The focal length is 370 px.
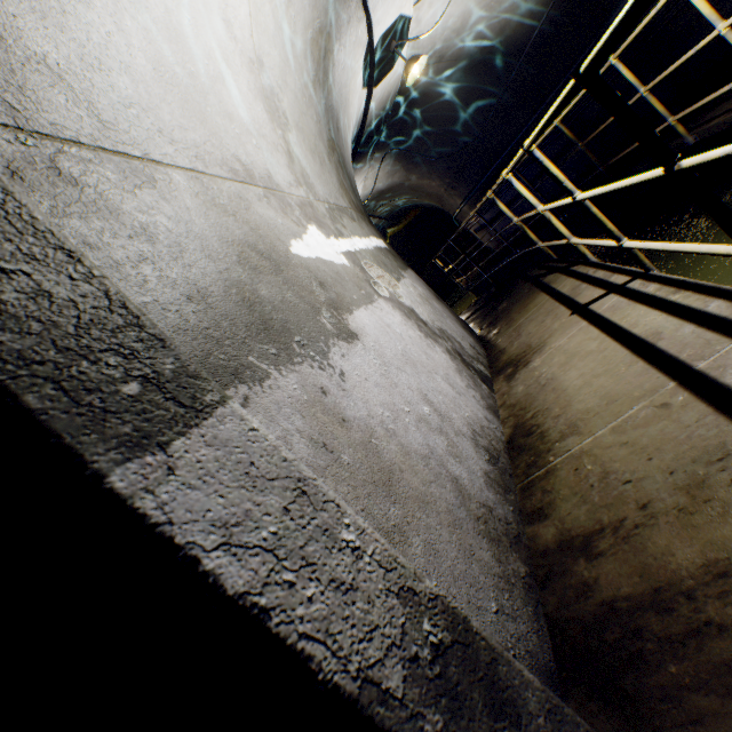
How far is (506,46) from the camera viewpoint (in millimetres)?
6246

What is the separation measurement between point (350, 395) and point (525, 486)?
115 cm

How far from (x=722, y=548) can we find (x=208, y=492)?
4.55ft

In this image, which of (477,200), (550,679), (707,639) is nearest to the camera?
(707,639)

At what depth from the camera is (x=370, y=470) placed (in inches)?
47.5

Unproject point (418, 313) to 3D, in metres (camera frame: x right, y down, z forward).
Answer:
(0.46, -0.46, 3.26)

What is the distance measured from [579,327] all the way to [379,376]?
1911mm

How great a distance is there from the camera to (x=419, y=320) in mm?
3111

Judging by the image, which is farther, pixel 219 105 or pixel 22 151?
pixel 219 105

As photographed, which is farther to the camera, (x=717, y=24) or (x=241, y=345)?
(x=717, y=24)

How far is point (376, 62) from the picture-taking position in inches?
211

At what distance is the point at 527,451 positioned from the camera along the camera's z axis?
2.15 m

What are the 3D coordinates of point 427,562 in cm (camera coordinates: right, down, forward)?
(18, 59, 109)

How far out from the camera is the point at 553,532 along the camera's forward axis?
5.14 ft

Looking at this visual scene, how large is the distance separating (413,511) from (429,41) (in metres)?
7.64

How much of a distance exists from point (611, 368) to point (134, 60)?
281 cm

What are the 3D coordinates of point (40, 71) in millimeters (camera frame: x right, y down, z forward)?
(-1032, -934, 1161)

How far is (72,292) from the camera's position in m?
0.58

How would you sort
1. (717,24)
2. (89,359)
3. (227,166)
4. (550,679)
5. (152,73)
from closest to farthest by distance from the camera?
(89,359), (550,679), (152,73), (227,166), (717,24)

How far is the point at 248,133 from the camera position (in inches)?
94.8

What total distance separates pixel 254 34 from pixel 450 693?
377 cm

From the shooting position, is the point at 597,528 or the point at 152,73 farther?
the point at 152,73

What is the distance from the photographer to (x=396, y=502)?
119 cm
